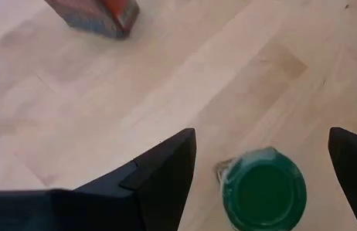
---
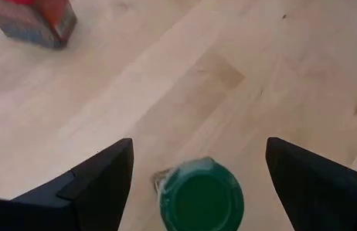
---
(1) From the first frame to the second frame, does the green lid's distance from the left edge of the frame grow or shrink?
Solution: shrink
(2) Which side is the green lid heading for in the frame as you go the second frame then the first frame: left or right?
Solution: right
